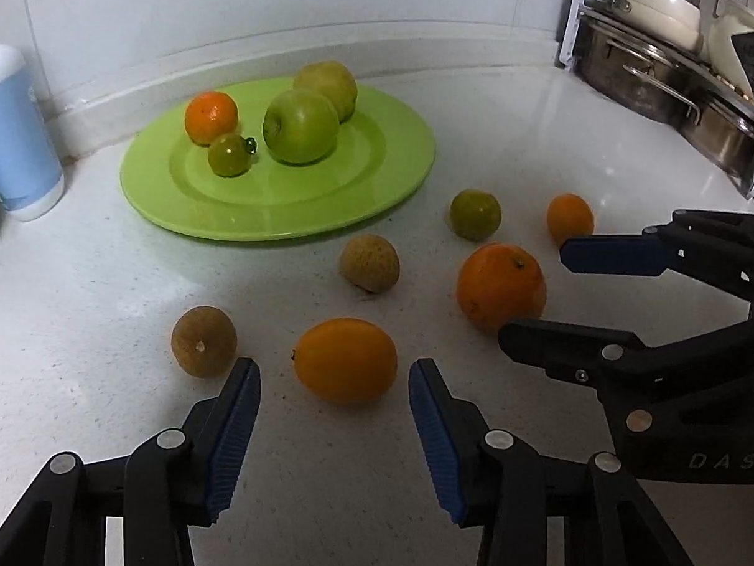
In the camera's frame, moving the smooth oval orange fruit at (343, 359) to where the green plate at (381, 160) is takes 2.8 centimetres right, 10.3 centimetres up and 11.6 centimetres forward.
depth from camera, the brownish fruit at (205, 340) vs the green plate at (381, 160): closer
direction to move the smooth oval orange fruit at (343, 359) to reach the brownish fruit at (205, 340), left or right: left
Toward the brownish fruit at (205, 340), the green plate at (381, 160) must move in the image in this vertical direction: down.
